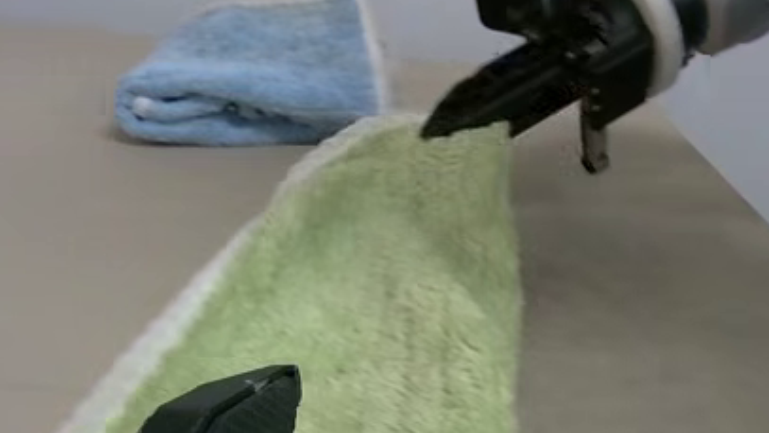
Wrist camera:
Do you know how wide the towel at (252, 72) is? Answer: 0.134 meters
